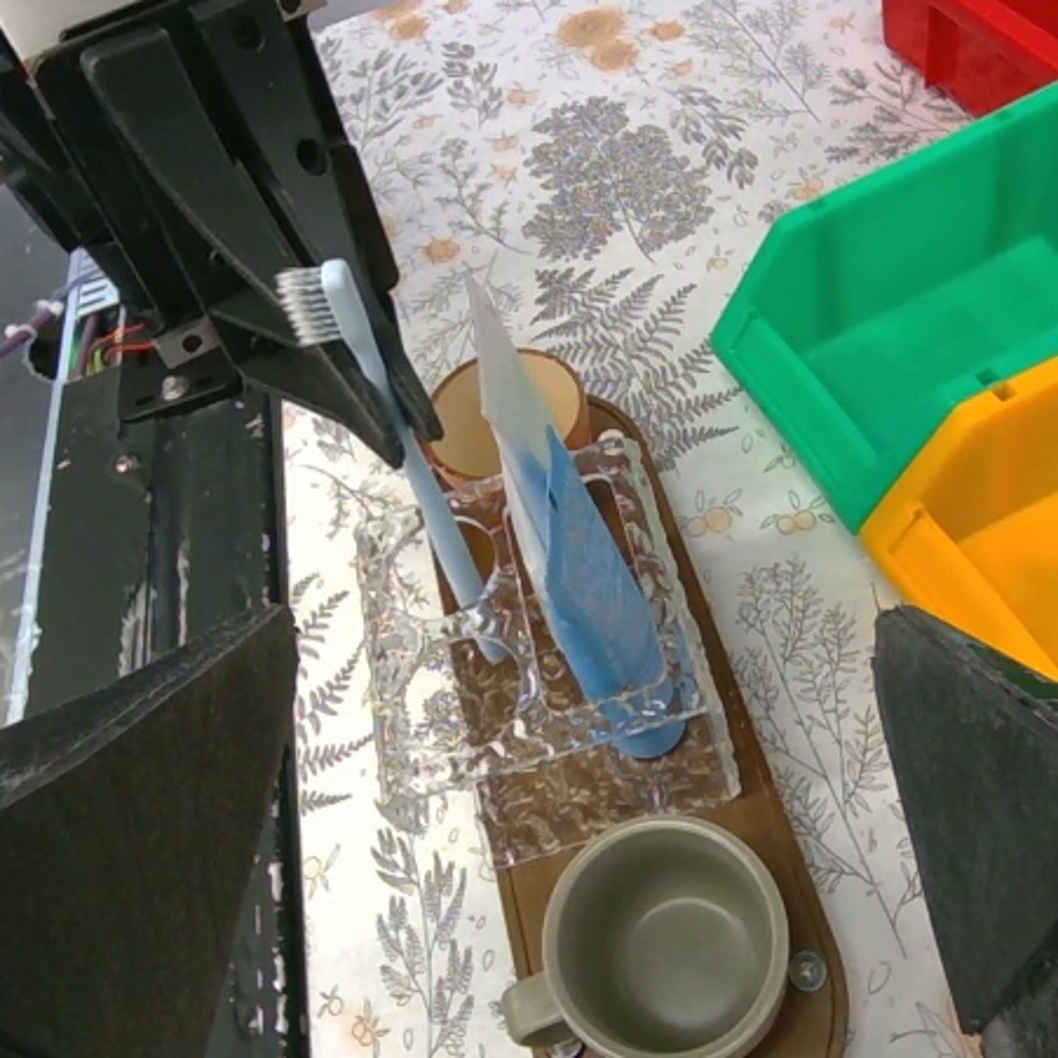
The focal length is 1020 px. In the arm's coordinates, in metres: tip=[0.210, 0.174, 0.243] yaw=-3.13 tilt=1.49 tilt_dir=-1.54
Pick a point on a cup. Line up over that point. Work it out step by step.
Cup: pixel (658, 986)
Spot straight below the gripper: (731, 937)
Gap right in the picture ≈ -0.024 m
Gap up in the picture ≈ -0.013 m
Picture right, in the arm's axes = (cos(yaw), sin(yaw)) = (cos(-3.13), sin(-3.13)) = (-1.000, -0.012)
Picture up, in the arm's axes = (-sin(yaw), cos(yaw)) = (0.012, -1.000)
Move = gap right · picture right + gap up · picture up = -0.024 · (-1.000, -0.012) + (-0.013) · (0.012, -1.000) = (0.024, 0.013) m
New position = tip + move = (0.210, 0.174) + (0.024, 0.013) = (0.234, 0.187) m
Distance to move = √(0.024² + 0.013²) = 0.027 m
Lined up before moving (within 0.02 m)? 0.027 ≥ 0.02, so no
